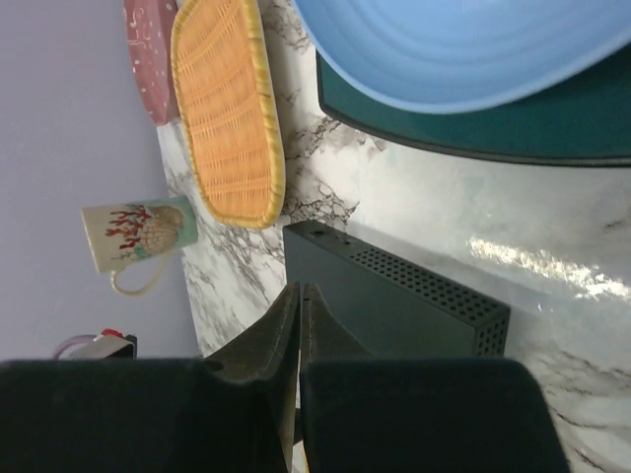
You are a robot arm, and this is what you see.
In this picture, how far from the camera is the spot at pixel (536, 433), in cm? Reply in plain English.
The range from the camera to the spot at pixel (536, 433) is 3.0 cm.
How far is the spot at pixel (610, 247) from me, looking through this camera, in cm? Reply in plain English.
In this image, the depth of the spot at pixel (610, 247) is roughly 12.9 cm.
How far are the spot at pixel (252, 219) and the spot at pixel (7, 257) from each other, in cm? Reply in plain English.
The segment joining the spot at pixel (252, 219) and the spot at pixel (7, 257) has a length of 51.3 cm.
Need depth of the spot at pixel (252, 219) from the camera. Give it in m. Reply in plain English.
The camera sees the spot at pixel (252, 219) at a depth of 0.318 m.
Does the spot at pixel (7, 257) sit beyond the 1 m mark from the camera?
no
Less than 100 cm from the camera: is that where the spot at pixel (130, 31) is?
yes
